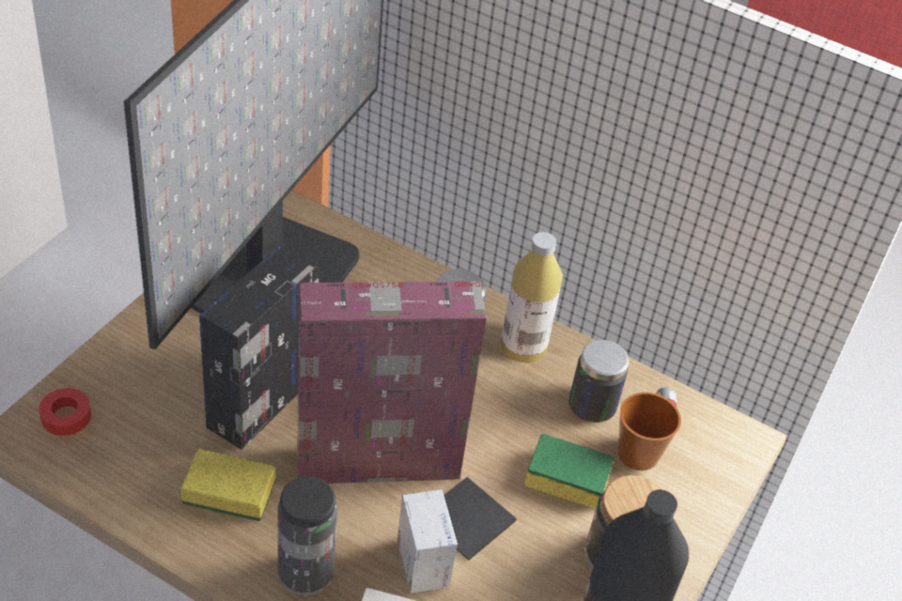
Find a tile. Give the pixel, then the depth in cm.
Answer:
[474,517], 159.9 cm

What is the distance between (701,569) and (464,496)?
0.979 feet

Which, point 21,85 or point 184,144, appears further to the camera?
point 21,85

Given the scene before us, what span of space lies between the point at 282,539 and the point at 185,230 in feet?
1.216

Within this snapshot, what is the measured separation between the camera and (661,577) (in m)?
1.287

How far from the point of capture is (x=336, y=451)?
5.165 feet

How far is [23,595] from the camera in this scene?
2.282 metres

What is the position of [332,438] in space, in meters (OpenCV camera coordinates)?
(-0.140, 0.163, 1.555)

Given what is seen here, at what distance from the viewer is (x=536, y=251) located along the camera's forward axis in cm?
166.8

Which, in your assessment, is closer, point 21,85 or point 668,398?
point 668,398

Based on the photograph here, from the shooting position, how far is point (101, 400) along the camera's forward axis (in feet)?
5.501

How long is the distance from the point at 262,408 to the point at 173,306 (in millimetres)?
178

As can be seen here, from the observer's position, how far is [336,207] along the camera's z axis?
87.67 inches

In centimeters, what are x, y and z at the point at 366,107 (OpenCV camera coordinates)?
(-13.1, -30.0, 204.5)

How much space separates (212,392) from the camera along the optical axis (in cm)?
159.9

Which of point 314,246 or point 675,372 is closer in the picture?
point 314,246

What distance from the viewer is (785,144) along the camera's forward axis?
1.677 metres

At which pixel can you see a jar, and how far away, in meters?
(306, 535), 1.415 meters

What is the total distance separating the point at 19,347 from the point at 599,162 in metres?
1.383
